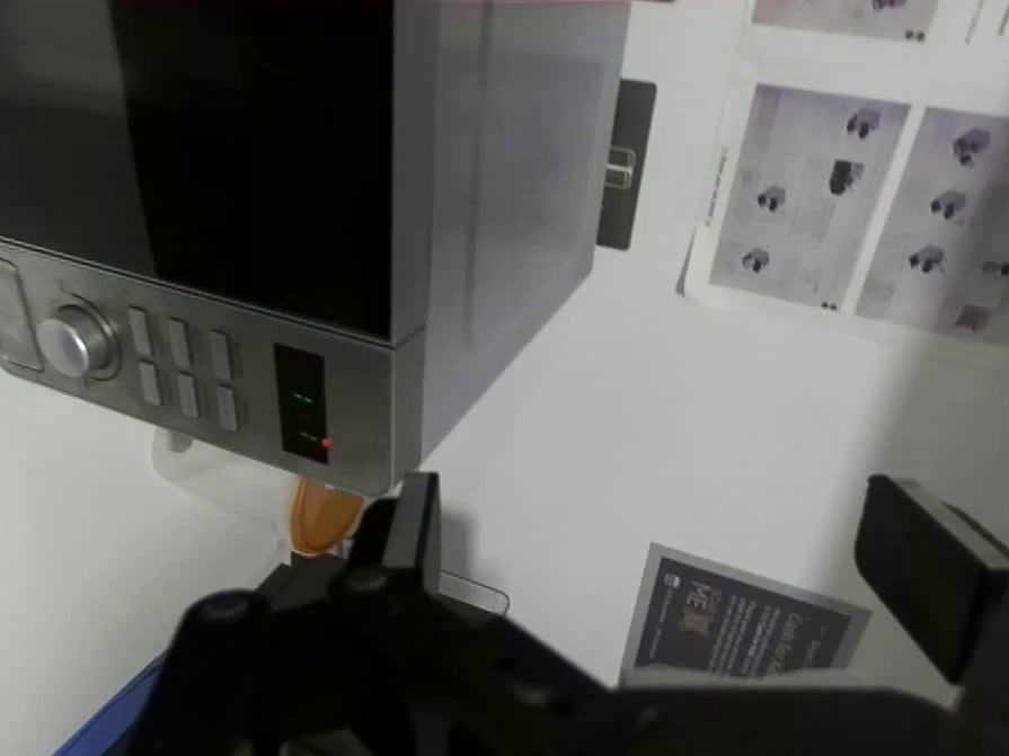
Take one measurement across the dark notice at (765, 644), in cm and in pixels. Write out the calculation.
Actual size ≈ 23.5 cm
Opposite edges: (634, 612), (847, 665)
Apparent size = √((847 - 634)² + (665 - 612)²) = 219 px
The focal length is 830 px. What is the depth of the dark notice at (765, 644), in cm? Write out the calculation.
Distance = focal length × actual size / apparent size = 830 × 23.5 / 219 = 89.1 cm
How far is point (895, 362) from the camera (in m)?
0.716
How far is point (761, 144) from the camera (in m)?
0.664
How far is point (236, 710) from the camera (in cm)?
9.0
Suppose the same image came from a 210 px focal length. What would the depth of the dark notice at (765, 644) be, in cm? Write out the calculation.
Distance = focal length × actual size / apparent size = 210 × 23.5 / 219 = 22.5 cm
